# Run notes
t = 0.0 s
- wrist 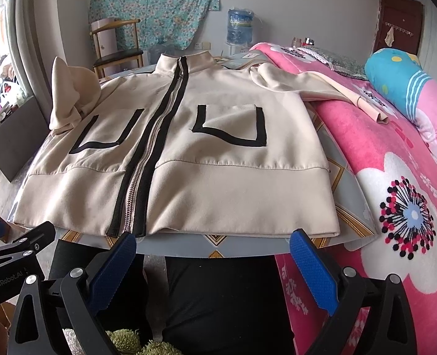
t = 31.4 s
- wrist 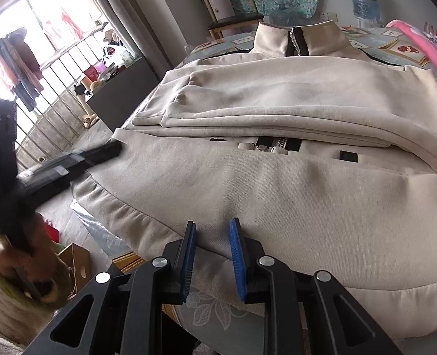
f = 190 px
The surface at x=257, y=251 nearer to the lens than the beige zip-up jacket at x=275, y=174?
yep

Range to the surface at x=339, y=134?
13.7 centimeters

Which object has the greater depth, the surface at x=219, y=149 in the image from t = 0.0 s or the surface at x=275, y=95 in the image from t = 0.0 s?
the surface at x=275, y=95 in the image from t = 0.0 s

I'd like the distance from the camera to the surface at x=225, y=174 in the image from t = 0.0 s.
22.8 centimeters

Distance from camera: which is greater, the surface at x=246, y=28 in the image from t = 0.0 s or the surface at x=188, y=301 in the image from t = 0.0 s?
the surface at x=246, y=28 in the image from t = 0.0 s

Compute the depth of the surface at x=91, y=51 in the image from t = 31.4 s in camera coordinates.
167.4 centimeters

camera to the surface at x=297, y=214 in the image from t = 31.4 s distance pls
11.4 centimeters

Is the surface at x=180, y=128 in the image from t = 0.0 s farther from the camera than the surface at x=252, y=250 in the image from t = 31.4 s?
yep

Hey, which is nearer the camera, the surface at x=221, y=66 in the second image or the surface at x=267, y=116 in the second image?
the surface at x=267, y=116 in the second image

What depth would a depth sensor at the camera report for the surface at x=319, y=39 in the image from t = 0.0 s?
171.3 centimeters

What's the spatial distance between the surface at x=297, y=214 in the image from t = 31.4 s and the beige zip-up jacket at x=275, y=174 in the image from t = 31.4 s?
3.6 centimeters

